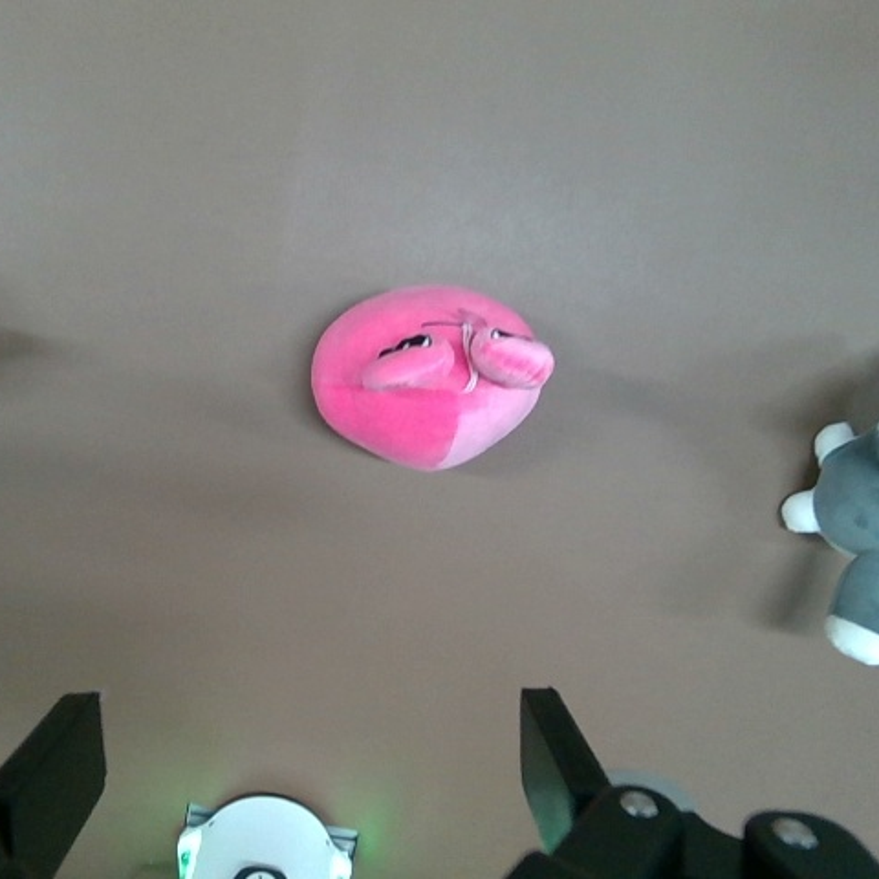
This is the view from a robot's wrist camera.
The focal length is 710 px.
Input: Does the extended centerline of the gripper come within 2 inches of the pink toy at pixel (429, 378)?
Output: No
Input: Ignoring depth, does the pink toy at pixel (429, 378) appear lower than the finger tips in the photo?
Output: No
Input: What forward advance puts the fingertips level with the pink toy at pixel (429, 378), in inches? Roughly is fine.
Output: Approx. 14 inches
